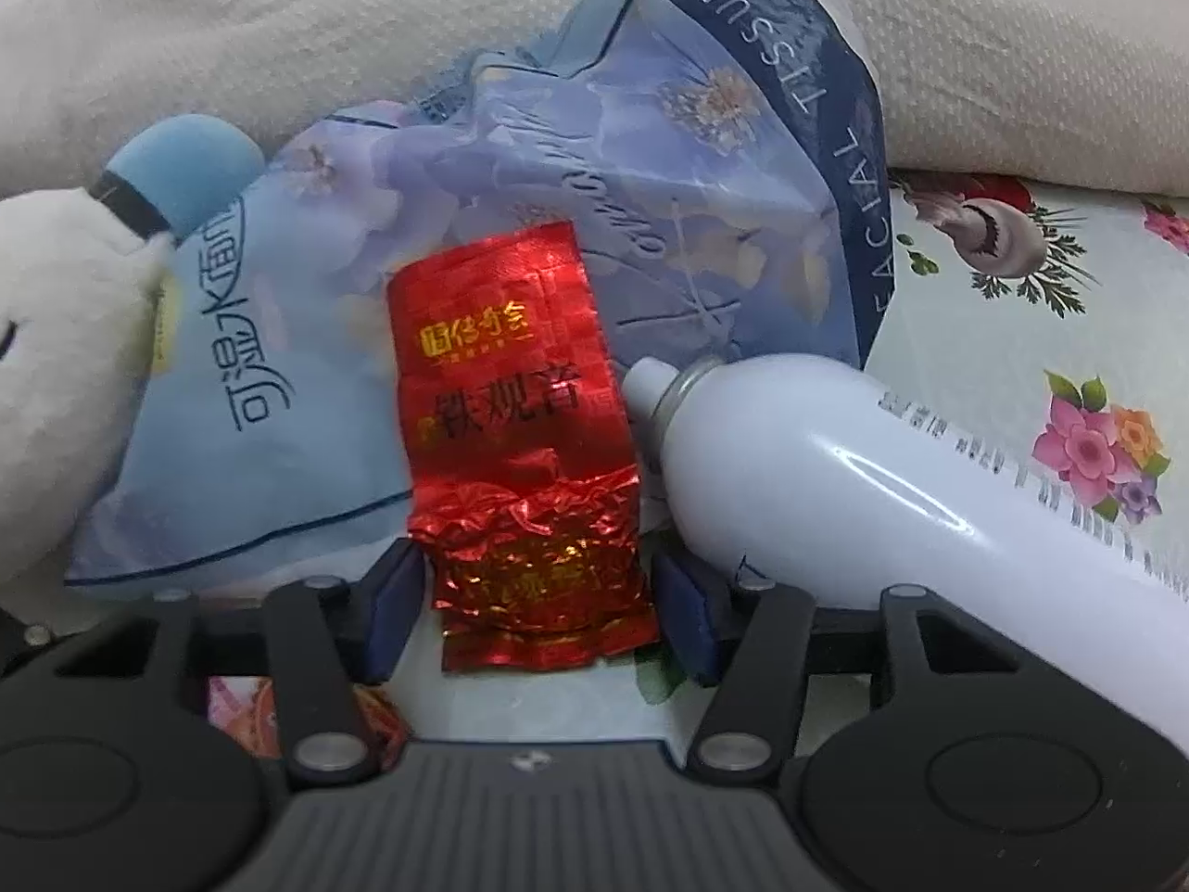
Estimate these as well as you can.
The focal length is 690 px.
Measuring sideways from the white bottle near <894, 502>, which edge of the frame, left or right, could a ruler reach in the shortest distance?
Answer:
right
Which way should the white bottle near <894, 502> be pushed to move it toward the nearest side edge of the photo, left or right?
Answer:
right
